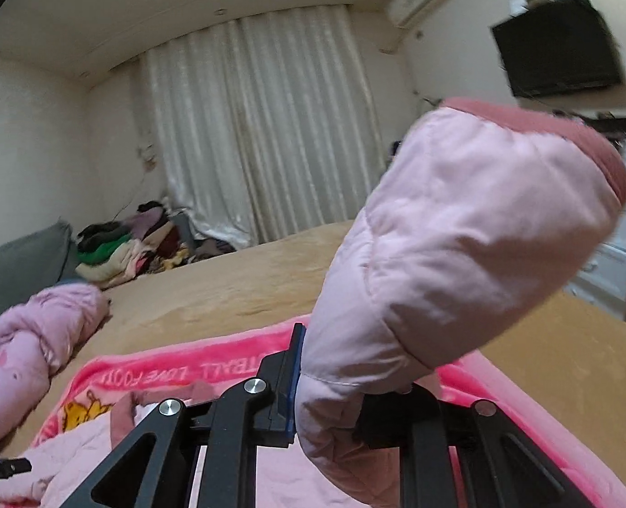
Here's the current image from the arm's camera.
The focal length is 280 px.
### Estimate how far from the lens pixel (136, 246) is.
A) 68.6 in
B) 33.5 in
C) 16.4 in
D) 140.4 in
A

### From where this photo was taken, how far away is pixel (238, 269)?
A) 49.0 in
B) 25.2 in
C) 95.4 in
A

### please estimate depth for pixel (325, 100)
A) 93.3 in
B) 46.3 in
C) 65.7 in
A

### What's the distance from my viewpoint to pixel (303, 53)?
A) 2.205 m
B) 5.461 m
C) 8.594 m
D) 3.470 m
A

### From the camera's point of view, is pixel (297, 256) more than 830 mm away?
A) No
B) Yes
B

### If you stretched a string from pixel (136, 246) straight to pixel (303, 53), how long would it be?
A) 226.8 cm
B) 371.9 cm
A

